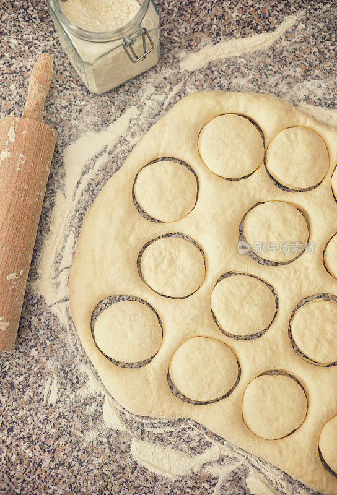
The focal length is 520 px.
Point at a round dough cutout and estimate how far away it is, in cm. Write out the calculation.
Pixel: (231, 146)
Endpoints: (205, 124), (257, 167)
Span in the image = √((257 - 205)² + (167 - 124)²) = 67 px
Real span ≈ 7.3 cm
Depth = focal length · real span / span in the image = 520 · 7.3 / 67 = 56.7 cm
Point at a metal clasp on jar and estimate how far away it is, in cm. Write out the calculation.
Pixel: (131, 50)
Endpoints: (129, 57), (148, 34)
Span in the image = √((148 - 129)² + (57 - 34)²) = 30 px
Real span ≈ 3.2 cm
Depth = focal length · real span / span in the image = 520 · 3.2 / 30 = 55.5 cm
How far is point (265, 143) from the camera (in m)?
0.580
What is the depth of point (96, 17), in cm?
54.0
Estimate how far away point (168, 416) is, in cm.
55.8
